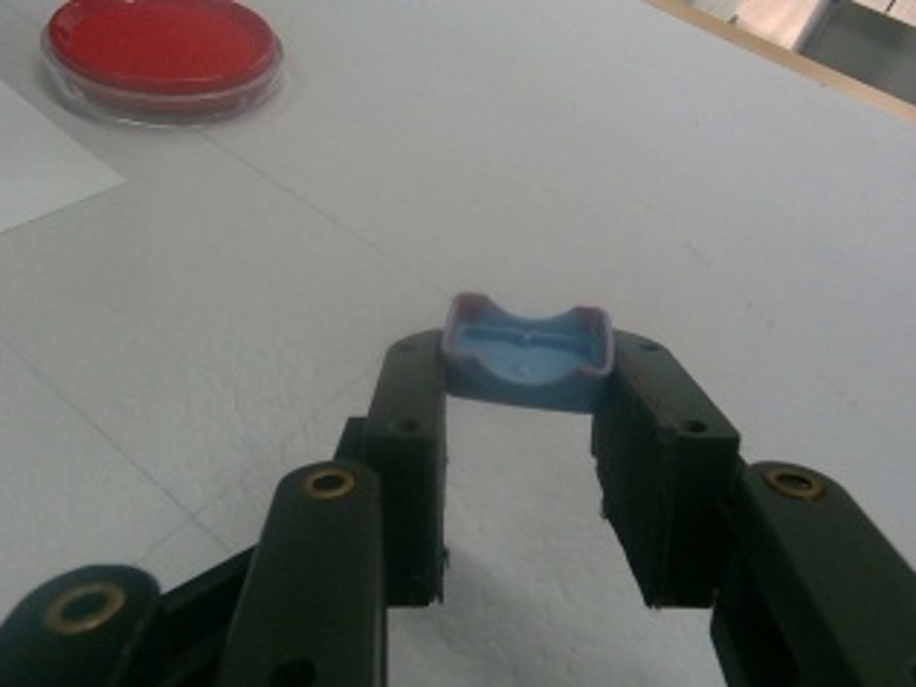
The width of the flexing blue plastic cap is 1.2 centimeters.
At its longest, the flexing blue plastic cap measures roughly 2.2 centimeters.
